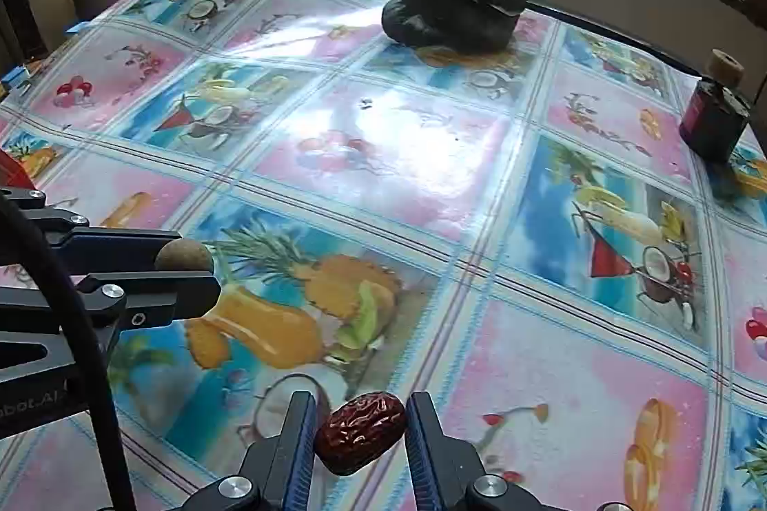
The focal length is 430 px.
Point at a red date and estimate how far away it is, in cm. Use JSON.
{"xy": [360, 432], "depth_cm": 11.0}
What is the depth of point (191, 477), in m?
0.148
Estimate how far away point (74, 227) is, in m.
0.133
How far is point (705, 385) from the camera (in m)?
0.156
